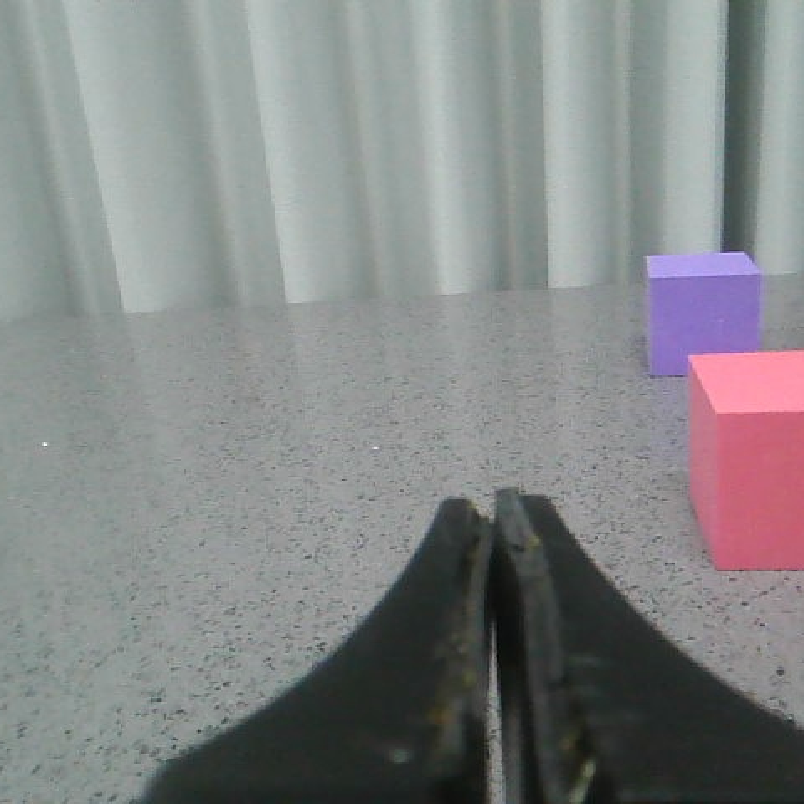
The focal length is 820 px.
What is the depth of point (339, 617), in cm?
28.0
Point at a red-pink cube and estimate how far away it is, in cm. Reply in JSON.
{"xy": [796, 431], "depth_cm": 27.2}
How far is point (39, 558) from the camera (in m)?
0.33
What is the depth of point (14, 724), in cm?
24.3
